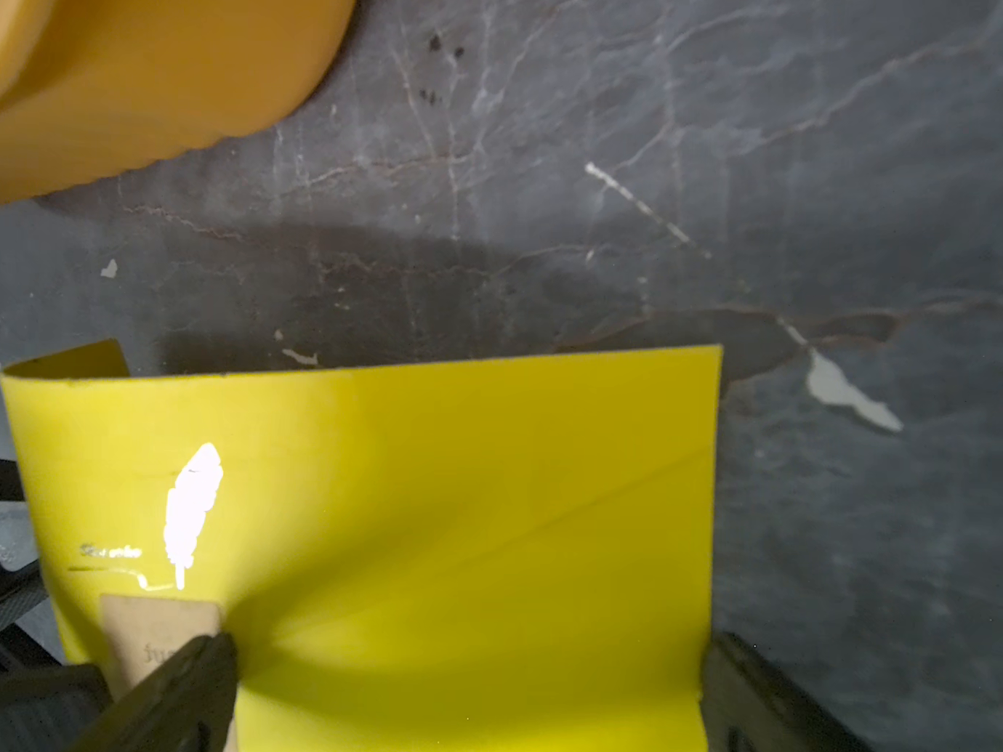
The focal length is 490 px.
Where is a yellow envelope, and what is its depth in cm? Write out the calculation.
Position in the image: (444, 542)
Endpoints: (45, 578), (709, 585)
Size in pixels = √((709 - 45)² + (585 - 578)²) = 664 px
Actual size ≈ 13.8 cm
Distance from the camera = focal length × actual size / size in pixels = 490 × 13.8 / 664 = 10.2 cm
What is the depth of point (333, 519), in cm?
9.4
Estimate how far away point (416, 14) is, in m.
0.109
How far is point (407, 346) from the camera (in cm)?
12.2
